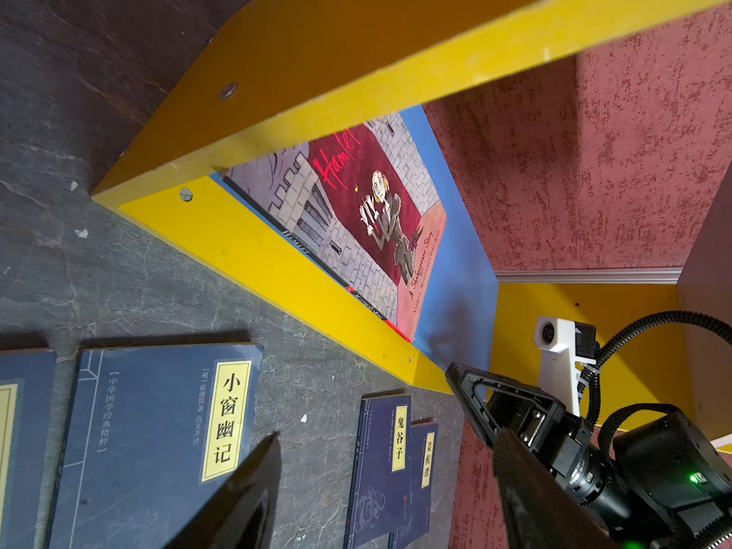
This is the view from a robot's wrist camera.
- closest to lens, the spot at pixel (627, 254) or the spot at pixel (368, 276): the spot at pixel (368, 276)
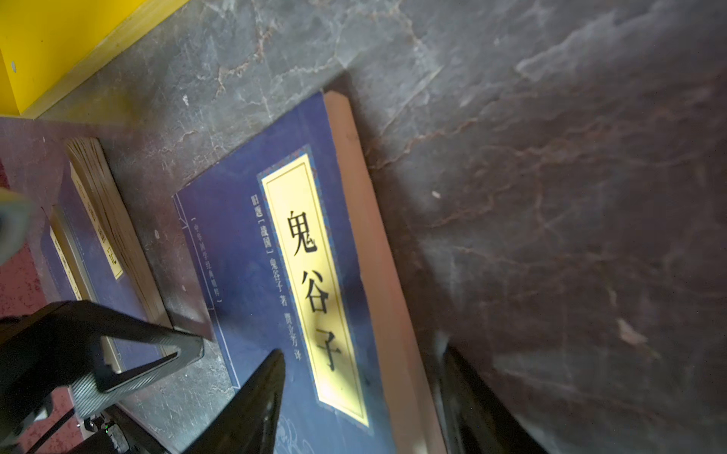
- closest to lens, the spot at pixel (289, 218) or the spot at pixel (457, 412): the spot at pixel (457, 412)
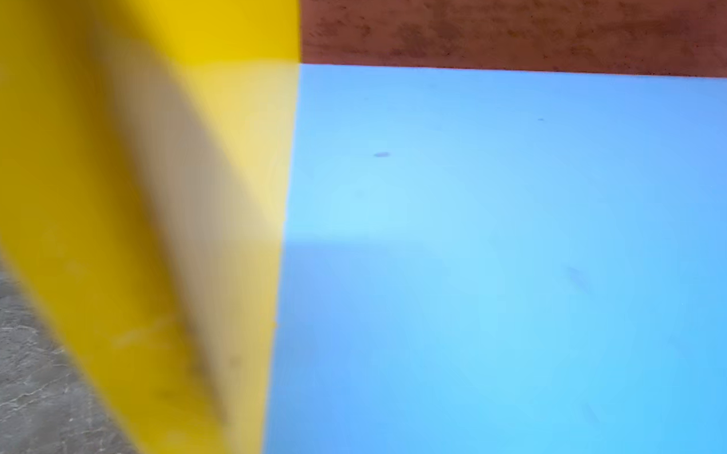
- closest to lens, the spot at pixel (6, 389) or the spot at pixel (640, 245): the spot at pixel (640, 245)
